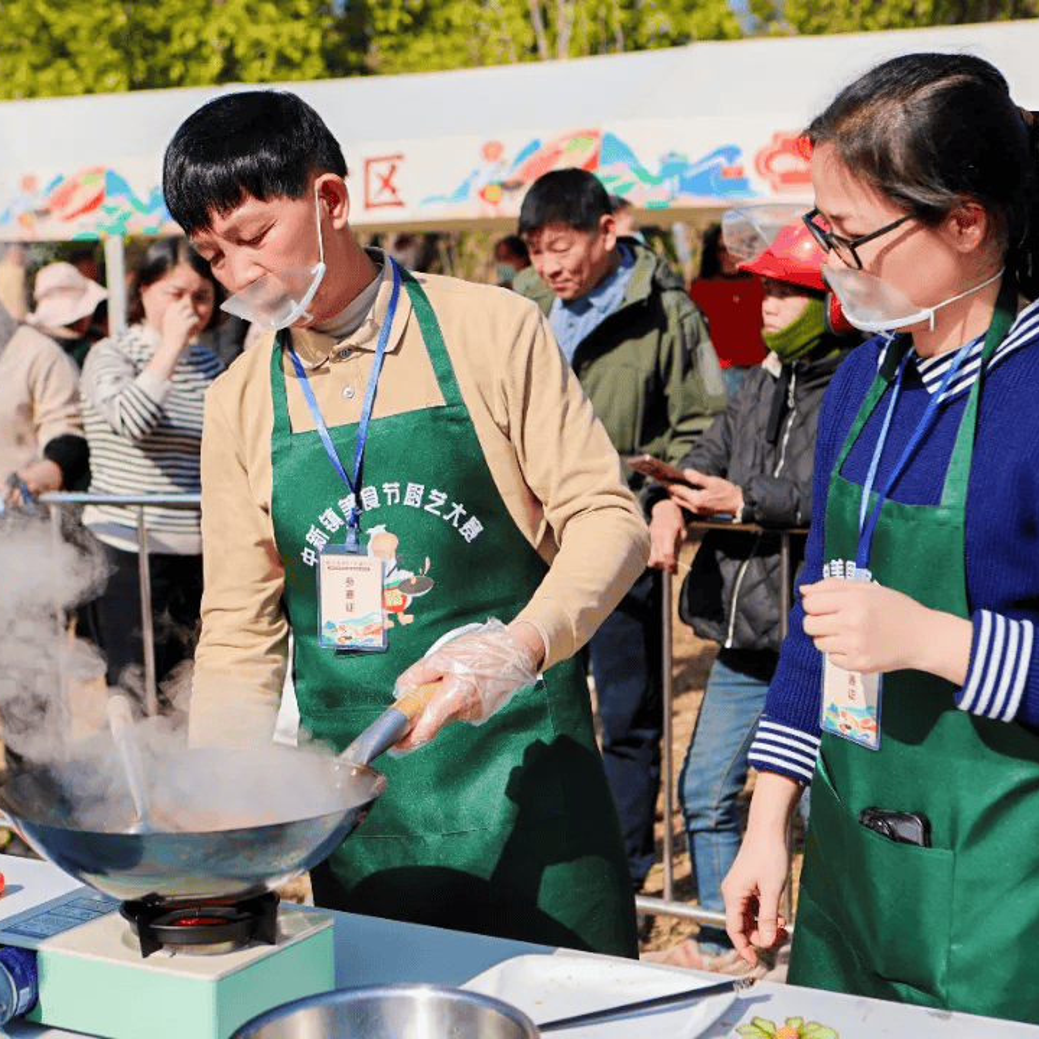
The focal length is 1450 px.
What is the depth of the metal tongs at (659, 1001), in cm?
167.3
